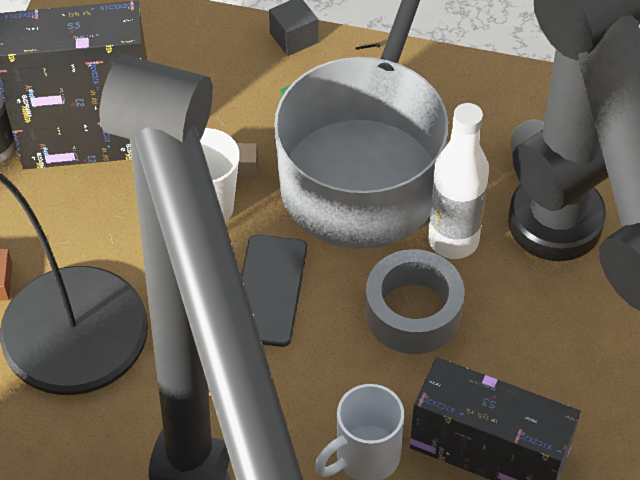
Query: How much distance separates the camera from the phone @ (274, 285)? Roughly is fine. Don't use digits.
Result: one hundred seventy-eight centimetres
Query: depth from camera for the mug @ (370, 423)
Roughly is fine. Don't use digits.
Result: one hundred sixty-seven centimetres
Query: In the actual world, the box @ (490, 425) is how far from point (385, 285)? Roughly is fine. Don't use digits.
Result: twenty-five centimetres
